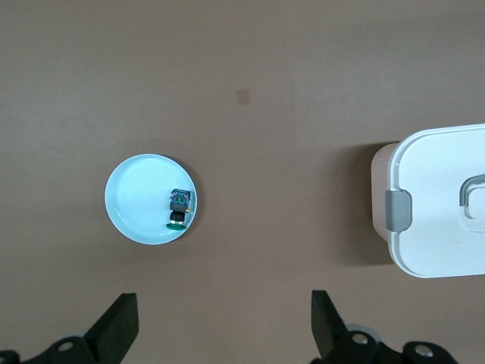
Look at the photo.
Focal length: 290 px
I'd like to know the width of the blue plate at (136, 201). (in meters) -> About 0.184 m
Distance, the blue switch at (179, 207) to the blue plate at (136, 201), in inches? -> About 3.9 in
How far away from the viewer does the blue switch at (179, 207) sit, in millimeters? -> About 576 mm
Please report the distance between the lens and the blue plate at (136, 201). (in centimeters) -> About 60.2 cm
